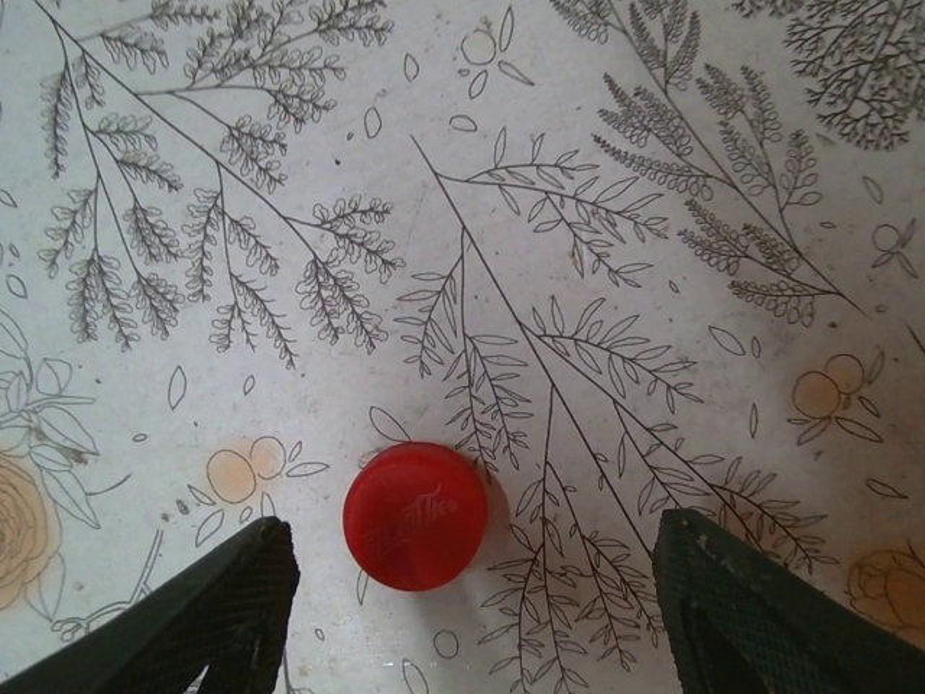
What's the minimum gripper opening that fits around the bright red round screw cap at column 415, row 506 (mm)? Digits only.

30

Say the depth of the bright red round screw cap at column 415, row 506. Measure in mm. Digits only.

117

